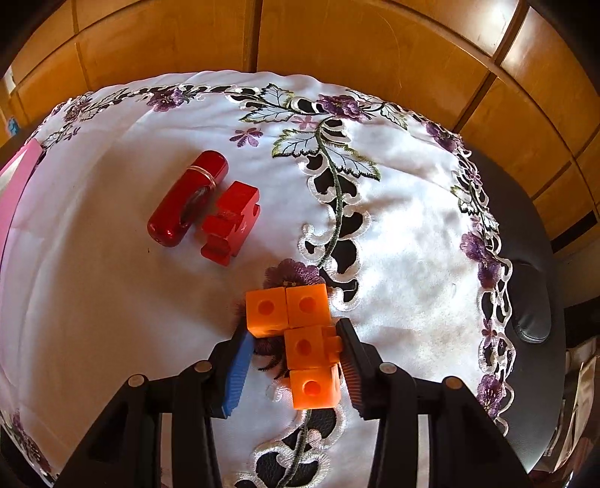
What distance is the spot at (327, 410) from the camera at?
about 10.7cm
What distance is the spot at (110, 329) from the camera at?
about 10.4cm
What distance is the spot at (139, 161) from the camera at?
about 15.4cm
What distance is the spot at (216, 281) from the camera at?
about 12.9cm
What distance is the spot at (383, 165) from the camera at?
about 18.9cm
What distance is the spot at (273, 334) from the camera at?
about 11.3cm
